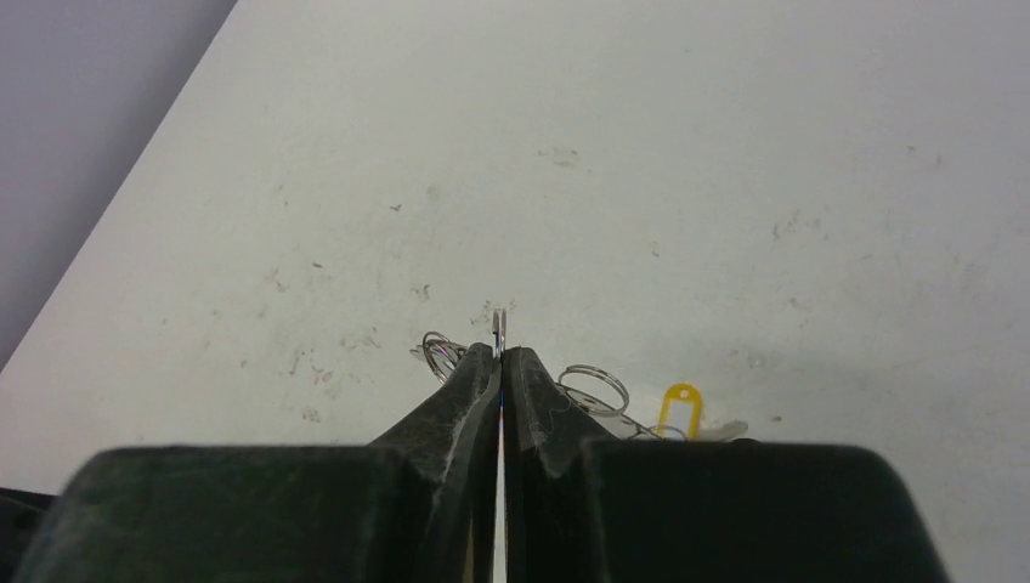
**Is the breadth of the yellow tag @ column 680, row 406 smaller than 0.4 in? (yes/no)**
No.

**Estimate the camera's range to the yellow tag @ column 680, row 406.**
About 32.9 cm.

